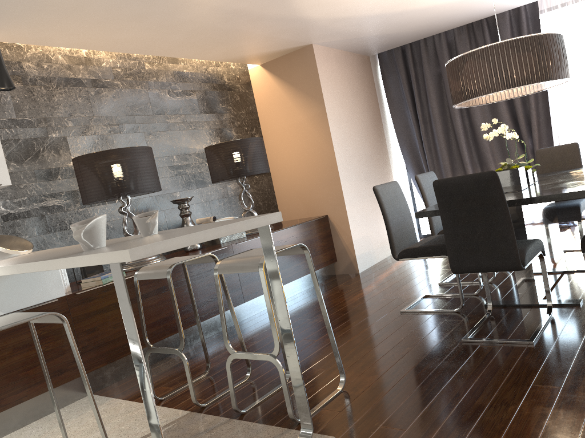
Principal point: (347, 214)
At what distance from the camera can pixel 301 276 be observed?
16.8ft

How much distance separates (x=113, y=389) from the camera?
333 cm

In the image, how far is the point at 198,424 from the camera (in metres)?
2.55

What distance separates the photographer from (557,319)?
2.99 meters

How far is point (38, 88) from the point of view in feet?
12.9

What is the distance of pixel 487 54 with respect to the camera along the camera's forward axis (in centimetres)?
321

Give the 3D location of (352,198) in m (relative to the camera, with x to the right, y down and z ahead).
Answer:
(0.05, -0.18, 5.57)

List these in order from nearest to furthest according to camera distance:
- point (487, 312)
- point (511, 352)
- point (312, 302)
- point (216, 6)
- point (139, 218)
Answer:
point (139, 218) < point (511, 352) < point (487, 312) < point (216, 6) < point (312, 302)

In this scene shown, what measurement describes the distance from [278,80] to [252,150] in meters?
1.16

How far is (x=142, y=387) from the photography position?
1.72 meters

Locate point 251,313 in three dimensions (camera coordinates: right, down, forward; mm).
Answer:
(-872, 908, 4556)

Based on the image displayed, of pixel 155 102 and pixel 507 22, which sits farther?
pixel 507 22

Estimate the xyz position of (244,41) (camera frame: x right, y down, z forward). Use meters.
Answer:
(-0.97, -1.63, 4.73)

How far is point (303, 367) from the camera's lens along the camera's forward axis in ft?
9.98

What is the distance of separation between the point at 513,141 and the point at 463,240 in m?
3.62

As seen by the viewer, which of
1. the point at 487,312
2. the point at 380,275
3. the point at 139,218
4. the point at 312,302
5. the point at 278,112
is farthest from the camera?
the point at 278,112

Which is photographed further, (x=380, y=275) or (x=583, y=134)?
(x=583, y=134)

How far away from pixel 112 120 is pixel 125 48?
2.05 feet

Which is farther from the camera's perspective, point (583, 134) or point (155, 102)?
point (583, 134)

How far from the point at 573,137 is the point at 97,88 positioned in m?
5.03

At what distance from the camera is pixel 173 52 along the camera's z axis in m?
4.61

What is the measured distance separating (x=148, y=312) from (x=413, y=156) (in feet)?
13.5

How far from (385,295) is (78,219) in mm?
2600
